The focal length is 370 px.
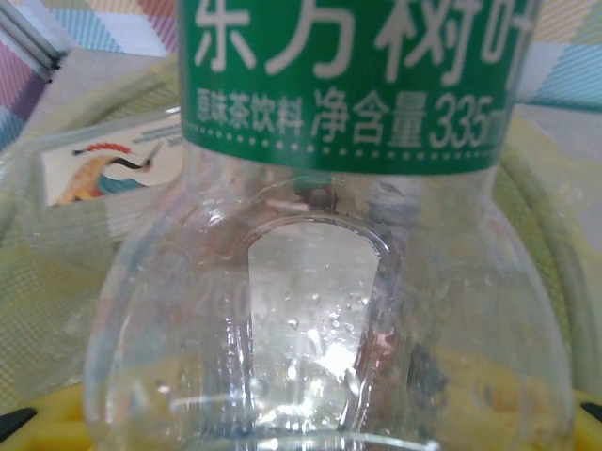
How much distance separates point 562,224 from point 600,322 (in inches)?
1.39

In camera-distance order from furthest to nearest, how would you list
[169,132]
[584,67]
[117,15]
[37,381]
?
[117,15], [584,67], [37,381], [169,132]

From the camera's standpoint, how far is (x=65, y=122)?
187 mm

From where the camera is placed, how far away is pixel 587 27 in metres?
0.369

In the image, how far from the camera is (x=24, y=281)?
0.189m

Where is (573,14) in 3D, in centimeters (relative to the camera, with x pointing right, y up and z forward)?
(27.2, 20.8, 36.1)

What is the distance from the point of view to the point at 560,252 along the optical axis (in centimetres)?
13.6

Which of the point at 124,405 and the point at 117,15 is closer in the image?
the point at 124,405

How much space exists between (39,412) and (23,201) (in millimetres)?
155

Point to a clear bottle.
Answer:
(347,282)

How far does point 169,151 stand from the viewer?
163 mm

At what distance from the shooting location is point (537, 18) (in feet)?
1.223

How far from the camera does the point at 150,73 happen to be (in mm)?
190

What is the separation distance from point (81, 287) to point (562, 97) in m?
0.548

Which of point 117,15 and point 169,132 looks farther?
point 117,15

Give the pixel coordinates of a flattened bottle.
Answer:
[320,122]

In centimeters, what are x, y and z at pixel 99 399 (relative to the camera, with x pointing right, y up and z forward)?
(-3.5, -3.1, 6.5)

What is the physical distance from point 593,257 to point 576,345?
0.031m

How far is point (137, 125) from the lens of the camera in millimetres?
167
